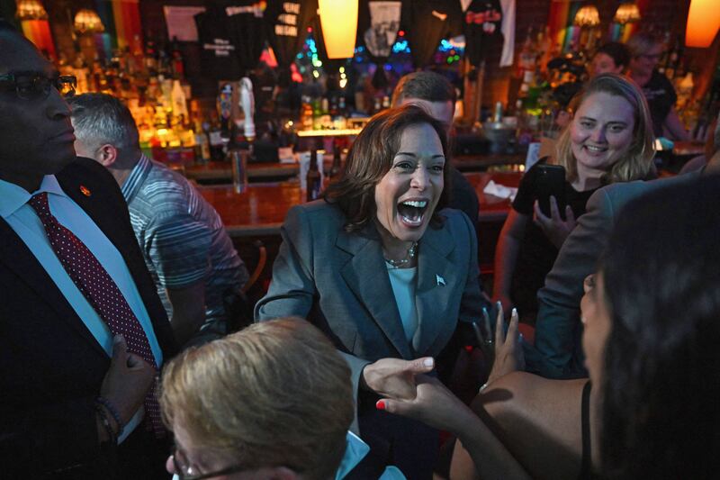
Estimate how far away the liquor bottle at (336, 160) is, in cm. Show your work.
Endpoints: (338, 145), (332, 178)
Physical span ≈ 25.5 cm
Apparent span = √((338 − 332)² + (178 − 145)²) = 34 px
Focal length ≈ 470 px
Distance = focal length × physical span / apparent span = 470 × 25.5 / 34 = 352.5 cm
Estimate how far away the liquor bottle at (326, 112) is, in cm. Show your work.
Endpoints: (324, 97), (327, 127)
Physical span ≈ 36.3 cm
Apparent span = √((327 − 324)² + (127 − 97)²) = 30 px
Distance = focal length × physical span / apparent span = 470 × 36.3 / 30 = 568.7 cm
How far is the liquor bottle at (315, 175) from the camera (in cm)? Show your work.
Endpoints: (314, 148), (314, 200)
Physical span ≈ 36.5 cm
Apparent span = 200 − 148 = 52 px
Distance = focal length × physical span / apparent span = 470 × 36.5 / 52 = 329.9 cm
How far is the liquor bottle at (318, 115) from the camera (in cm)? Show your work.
Endpoints: (317, 98), (318, 129)
Physical span ≈ 37.3 cm
Apparent span = √((318 − 317)² + (129 − 98)²) = 31 px
Distance = focal length × physical span / apparent span = 470 × 37.3 / 31 = 565.5 cm
